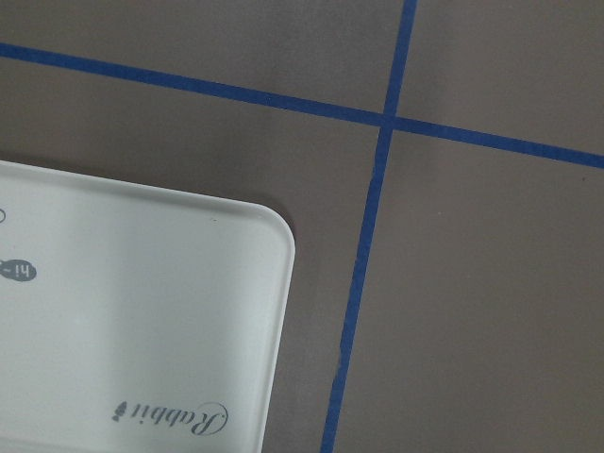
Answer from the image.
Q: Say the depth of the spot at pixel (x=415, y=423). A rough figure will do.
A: Roughly 35 centimeters
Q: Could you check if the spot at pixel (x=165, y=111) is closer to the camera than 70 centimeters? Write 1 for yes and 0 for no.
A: 1
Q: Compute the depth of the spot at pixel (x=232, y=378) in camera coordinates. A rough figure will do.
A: Roughly 34 centimeters
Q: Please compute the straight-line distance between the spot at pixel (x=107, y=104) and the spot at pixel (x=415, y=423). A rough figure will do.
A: Roughly 35 centimeters
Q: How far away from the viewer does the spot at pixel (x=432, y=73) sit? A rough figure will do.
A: Roughly 34 centimeters
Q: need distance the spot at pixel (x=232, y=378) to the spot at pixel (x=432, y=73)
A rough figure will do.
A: Roughly 28 centimeters
